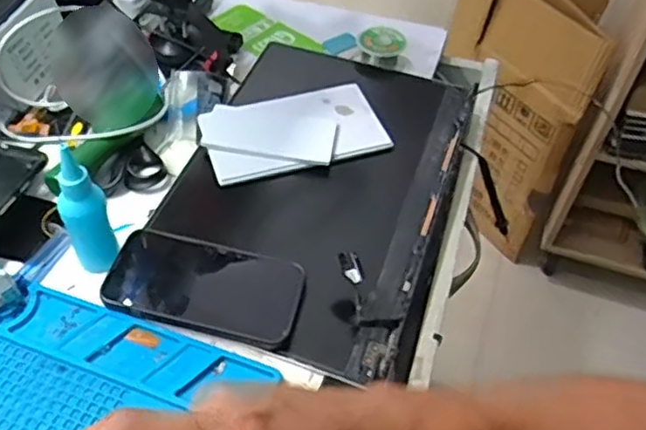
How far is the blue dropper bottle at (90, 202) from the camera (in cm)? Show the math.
Edges: (64, 145), (101, 273)
True size ≈ 10.2 cm
Size in the image = √((101 − 64)² + (273 − 145)²) = 133 px
Focal length ≈ 650 px
Distance = focal length × true size / size in the image = 650 × 10.2 / 133 = 49.8 cm
